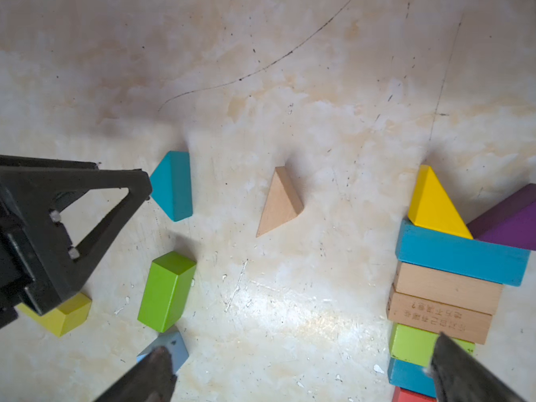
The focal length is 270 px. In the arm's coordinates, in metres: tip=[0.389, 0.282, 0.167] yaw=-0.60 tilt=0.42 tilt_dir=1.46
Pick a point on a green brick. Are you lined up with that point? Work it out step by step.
Green brick: at (172, 270)
Going straight down, the gripper lands at: (339, 249)
Error right in the picture ≈ -0.148 m
Error up in the picture ≈ -0.020 m
Picture right, in the arm's axes = (cos(yaw), sin(yaw)) = (cos(-0.60), sin(-0.60)) = (0.825, -0.565)
Picture up, in the arm's axes = (-sin(yaw), cos(yaw)) = (0.565, 0.825)
Move = error right · picture right + error up · picture up = -0.148 · (0.825, -0.565) + (-0.020) · (0.565, 0.825) = (-0.133, 0.067) m
Goal = tip + move = (0.389, 0.282) + (-0.133, 0.067) = (0.256, 0.349) m
Length of the move = √((-0.133)² + 0.067²) = 0.149 m
Lined up (within 0.02 m)? 0.149 ≥ 0.02, so no
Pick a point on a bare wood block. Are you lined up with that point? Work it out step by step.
Bare wood block: at (470, 293)
Going straight down, the gripper lands at: (339, 249)
Error right in the picture ≈ 0.104 m
Error up in the picture ≈ -0.025 m
Picture right, in the arm's axes = (cos(yaw), sin(yaw)) = (cos(-0.60), sin(-0.60)) = (0.825, -0.565)
Picture up, in the arm's axes = (-sin(yaw), cos(yaw)) = (0.565, 0.825)
Move = error right · picture right + error up · picture up = 0.104 · (0.825, -0.565) + (-0.025) · (0.565, 0.825) = (0.072, -0.079) m
Goal = tip + move = (0.389, 0.282) + (0.072, -0.079) = (0.461, 0.203) m
Length of the move = √(0.072² + (-0.079)²) = 0.107 m
Lined up (within 0.02 m)? 0.107 ≥ 0.02, so no
